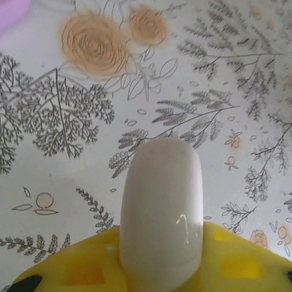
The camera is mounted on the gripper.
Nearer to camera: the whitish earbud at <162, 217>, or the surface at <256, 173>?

The whitish earbud at <162, 217>

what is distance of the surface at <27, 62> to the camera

14.4 centimetres

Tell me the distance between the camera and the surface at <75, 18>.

16.2 centimetres

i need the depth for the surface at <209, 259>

6.5 centimetres

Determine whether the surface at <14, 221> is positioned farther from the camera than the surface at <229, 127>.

No

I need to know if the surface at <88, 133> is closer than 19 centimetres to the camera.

Yes

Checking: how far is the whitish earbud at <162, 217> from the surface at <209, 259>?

1.5 centimetres

